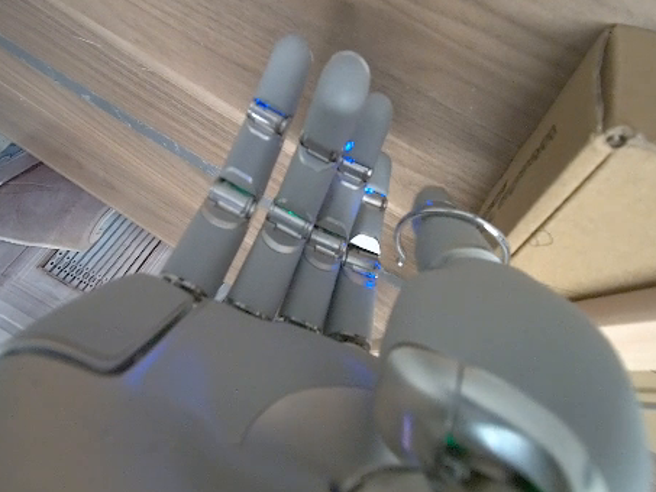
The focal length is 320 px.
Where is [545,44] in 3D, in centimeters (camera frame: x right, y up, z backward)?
(8.8, 7.6, -13.6)

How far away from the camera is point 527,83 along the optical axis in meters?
0.15

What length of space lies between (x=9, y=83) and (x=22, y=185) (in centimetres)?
20.6

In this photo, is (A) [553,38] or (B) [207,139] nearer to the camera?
(A) [553,38]

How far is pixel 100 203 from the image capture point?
1.831ft

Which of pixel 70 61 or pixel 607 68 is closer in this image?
pixel 607 68

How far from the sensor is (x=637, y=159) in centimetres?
9.1

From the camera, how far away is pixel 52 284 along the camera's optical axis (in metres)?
0.50

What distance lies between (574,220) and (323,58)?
0.467 ft

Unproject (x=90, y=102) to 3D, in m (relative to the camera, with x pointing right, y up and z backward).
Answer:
(-0.252, 0.141, -0.332)

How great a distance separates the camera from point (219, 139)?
0.903ft

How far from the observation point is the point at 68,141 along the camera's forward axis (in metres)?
0.43

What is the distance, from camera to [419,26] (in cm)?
15.1

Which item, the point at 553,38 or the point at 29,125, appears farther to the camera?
the point at 29,125

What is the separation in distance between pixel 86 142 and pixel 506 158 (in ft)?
1.55

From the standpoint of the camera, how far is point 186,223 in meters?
0.44

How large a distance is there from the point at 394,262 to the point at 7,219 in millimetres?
621
